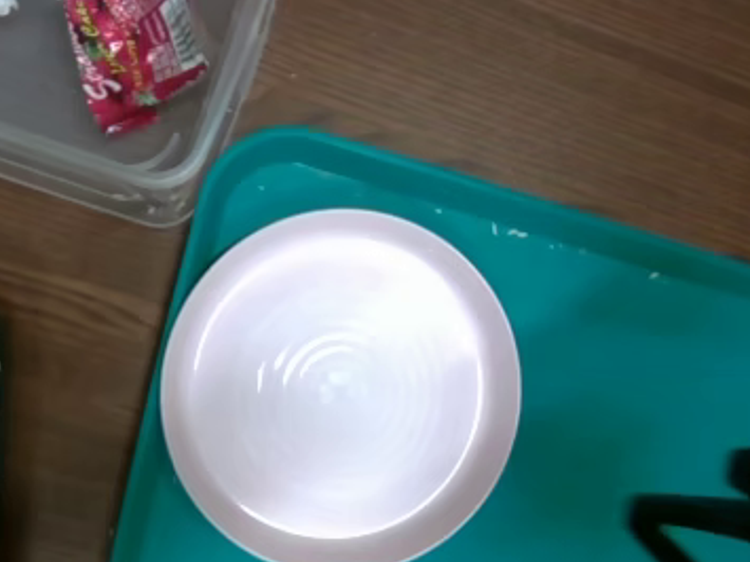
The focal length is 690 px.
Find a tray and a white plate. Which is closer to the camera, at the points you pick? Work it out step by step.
Tray: pixel (696, 358), depth ≈ 40.6 cm
White plate: pixel (339, 379), depth ≈ 36.3 cm
Depths: 36.3 < 40.6
Closer to the camera: white plate
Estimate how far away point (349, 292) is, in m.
0.360
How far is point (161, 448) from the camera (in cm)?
35.2
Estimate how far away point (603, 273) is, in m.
0.392
